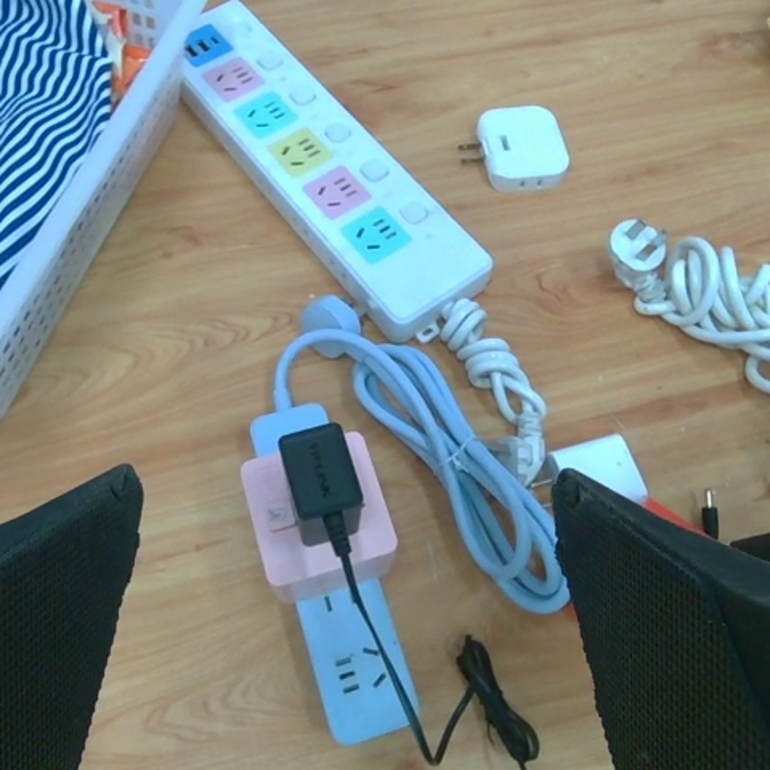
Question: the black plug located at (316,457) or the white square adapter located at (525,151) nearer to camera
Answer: black plug

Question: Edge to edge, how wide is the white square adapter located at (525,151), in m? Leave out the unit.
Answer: 0.059

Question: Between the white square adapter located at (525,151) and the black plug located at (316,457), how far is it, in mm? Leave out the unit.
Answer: 324

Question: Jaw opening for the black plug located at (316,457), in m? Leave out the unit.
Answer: 0.025

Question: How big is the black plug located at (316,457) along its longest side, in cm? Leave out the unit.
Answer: 4.9

